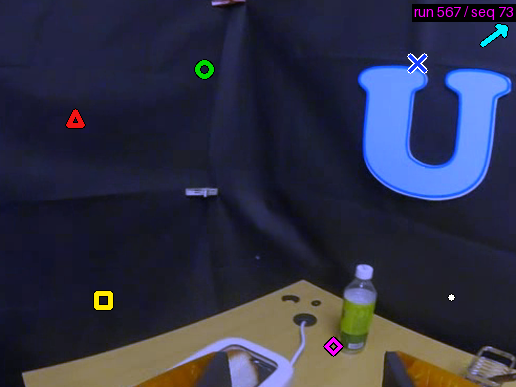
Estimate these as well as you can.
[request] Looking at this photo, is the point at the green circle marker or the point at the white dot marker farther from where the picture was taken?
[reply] The point at the green circle marker
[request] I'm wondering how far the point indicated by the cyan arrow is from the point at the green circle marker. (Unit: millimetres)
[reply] 832 millimeters
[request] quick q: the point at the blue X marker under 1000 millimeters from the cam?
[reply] Yes
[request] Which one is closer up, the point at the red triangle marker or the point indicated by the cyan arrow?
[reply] The point indicated by the cyan arrow
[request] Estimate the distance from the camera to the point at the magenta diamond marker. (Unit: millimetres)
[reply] 594 millimeters
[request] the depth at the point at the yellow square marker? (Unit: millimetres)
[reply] 884 millimeters
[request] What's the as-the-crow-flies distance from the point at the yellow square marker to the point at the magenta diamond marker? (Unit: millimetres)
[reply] 666 millimeters
